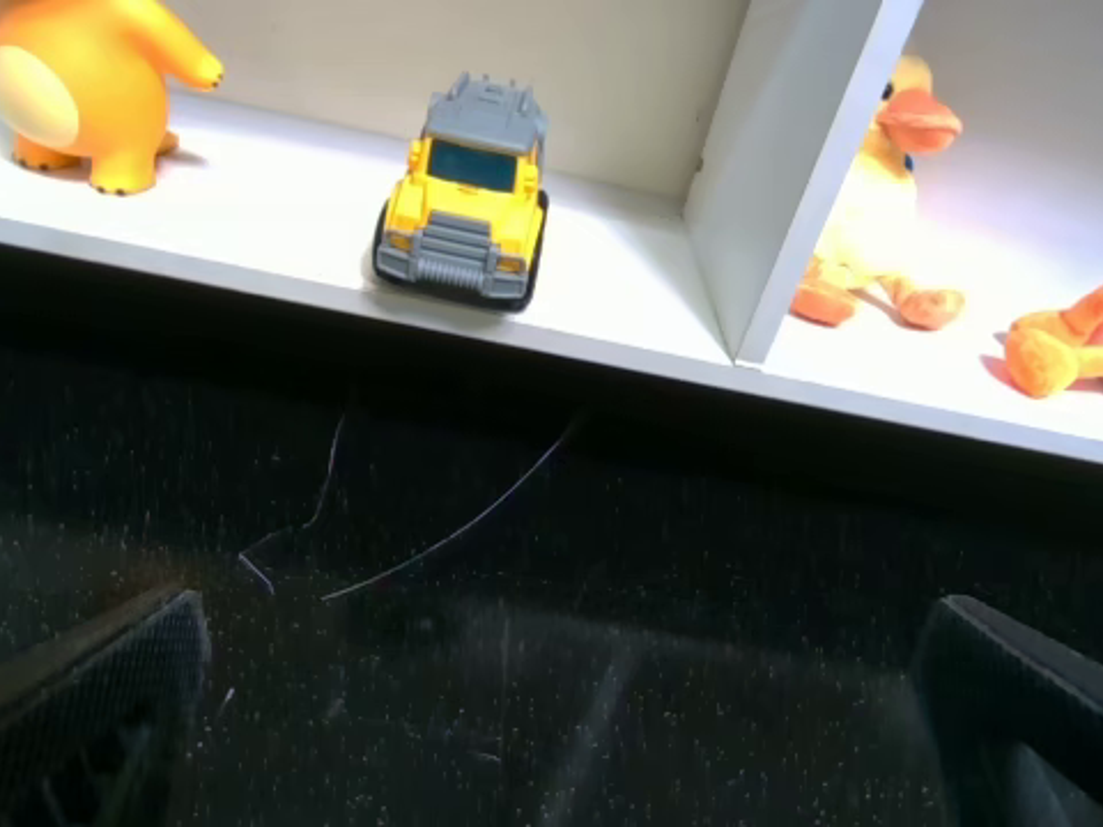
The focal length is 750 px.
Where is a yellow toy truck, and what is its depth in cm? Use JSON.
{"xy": [458, 233], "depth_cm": 26.0}
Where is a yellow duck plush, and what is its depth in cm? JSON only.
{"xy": [867, 240], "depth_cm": 35.2}
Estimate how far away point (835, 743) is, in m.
0.277
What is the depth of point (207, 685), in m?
0.245
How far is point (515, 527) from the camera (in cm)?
33.9
